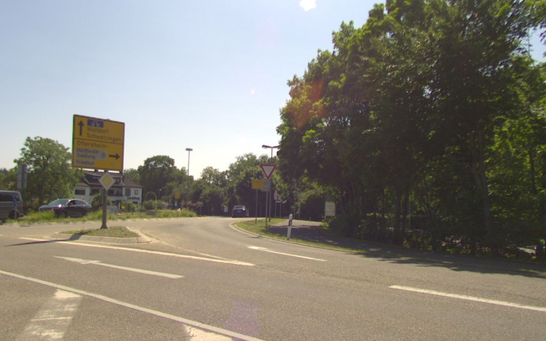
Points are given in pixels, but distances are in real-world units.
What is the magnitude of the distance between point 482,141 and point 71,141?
16066 millimetres

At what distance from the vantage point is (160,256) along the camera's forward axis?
1037cm

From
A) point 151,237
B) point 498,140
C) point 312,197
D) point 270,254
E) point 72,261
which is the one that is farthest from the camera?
point 312,197

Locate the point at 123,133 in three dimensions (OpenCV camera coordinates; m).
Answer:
(-6.23, -1.49, 17.98)

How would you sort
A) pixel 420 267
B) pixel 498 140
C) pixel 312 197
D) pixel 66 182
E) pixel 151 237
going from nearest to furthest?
pixel 420 267 → pixel 151 237 → pixel 498 140 → pixel 66 182 → pixel 312 197

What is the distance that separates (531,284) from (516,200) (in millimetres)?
12448

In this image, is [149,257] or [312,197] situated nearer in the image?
[149,257]

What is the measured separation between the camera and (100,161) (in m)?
17.2

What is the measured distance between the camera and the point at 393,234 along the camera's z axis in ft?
72.5

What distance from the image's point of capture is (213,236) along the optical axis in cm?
1726

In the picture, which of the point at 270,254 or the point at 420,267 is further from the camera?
the point at 270,254

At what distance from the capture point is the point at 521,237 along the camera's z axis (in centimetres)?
1788

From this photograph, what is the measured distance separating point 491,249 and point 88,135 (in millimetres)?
17452

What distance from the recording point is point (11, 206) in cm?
2567

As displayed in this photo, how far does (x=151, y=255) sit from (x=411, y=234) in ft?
45.9

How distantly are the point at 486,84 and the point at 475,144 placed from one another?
237cm

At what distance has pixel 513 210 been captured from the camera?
19.5 m

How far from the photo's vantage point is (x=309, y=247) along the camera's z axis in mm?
14951

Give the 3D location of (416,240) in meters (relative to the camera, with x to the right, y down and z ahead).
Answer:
(6.37, 3.07, 20.62)

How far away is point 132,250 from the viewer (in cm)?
1139

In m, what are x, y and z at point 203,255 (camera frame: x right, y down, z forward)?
(-1.67, 1.98, 10.49)

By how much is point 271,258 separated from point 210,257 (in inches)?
57.1

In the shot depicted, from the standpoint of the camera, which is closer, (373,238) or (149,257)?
(149,257)
